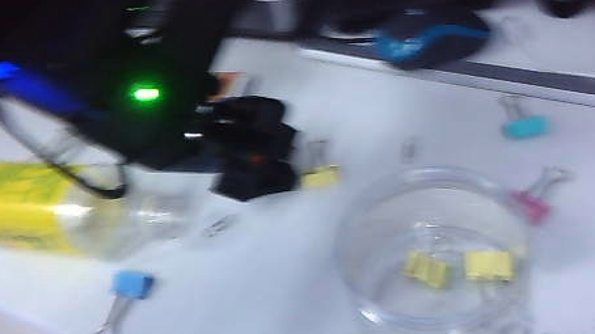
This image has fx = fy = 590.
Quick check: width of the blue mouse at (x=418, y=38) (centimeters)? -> Close to 4.2 centimeters.
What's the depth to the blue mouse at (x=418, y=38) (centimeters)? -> 45.6 centimeters or so.
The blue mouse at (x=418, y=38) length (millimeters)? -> Estimated 90 millimeters.
